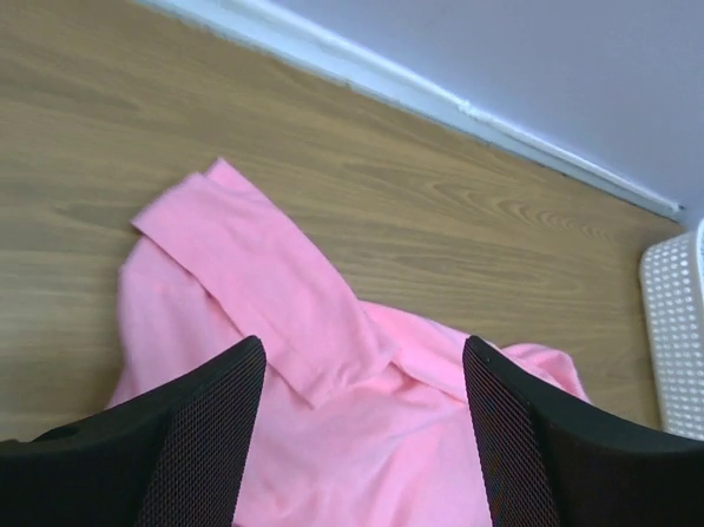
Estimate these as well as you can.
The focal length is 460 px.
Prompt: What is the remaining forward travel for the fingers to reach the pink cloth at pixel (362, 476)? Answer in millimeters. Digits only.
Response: 25

